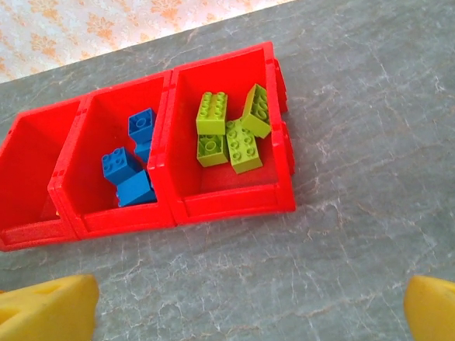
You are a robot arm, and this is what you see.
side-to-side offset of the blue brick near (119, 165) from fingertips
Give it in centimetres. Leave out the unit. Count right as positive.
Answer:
-15.4
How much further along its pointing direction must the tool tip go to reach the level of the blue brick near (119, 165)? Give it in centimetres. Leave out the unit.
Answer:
25.5
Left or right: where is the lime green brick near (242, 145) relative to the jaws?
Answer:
left
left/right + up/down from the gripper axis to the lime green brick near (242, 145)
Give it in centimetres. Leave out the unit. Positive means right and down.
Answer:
-1.0, 4.5
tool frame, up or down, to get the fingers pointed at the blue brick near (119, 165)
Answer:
down
